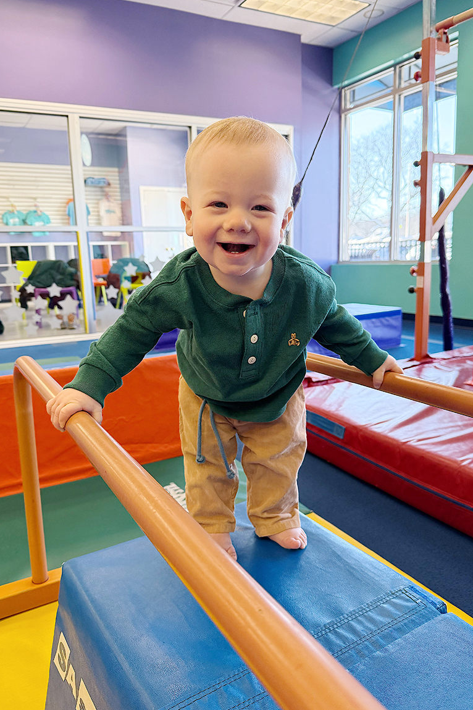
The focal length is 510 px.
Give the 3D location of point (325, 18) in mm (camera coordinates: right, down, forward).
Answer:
(909, -3433, 5180)

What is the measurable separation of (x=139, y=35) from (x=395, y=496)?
172 inches

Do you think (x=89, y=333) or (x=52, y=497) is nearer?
(x=52, y=497)

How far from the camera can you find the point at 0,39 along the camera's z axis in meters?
3.78

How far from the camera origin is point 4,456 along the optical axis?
1.81 m

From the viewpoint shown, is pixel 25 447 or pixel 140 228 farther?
pixel 140 228

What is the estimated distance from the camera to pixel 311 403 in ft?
7.37

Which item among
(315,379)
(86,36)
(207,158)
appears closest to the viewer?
(207,158)

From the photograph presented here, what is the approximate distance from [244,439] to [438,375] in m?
1.87

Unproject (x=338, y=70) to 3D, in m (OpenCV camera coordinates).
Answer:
(1.21, -3.38, 6.04)

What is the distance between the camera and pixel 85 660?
2.54ft

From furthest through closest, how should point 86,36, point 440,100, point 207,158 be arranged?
1. point 440,100
2. point 86,36
3. point 207,158

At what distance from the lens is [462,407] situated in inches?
29.1

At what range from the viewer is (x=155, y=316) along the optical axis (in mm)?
814

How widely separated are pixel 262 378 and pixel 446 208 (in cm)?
251

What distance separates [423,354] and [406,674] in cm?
243

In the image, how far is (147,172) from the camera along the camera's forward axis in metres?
4.67

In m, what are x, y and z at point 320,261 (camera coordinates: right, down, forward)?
(1.06, -1.19, 6.45)

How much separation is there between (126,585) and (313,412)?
1442 millimetres

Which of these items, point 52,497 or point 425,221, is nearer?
point 52,497

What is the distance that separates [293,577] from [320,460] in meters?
1.34

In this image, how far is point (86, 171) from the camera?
4.32 meters

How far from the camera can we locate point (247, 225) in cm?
68
